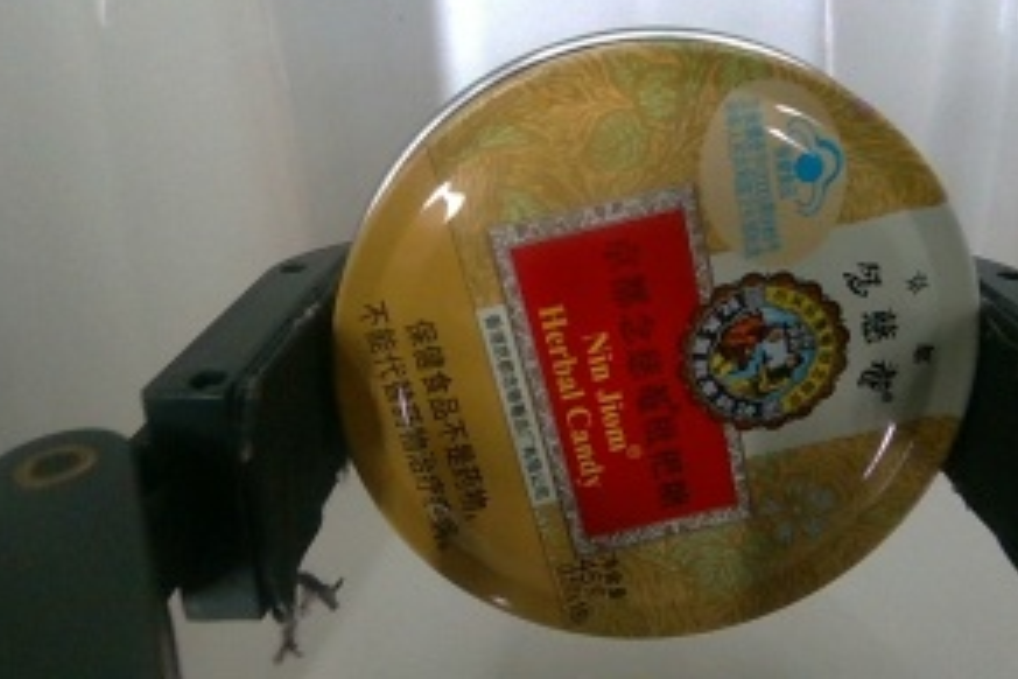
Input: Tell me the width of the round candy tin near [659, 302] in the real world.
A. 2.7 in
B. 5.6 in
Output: A
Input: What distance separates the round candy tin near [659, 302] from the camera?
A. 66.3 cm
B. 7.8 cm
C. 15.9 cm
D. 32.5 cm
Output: B
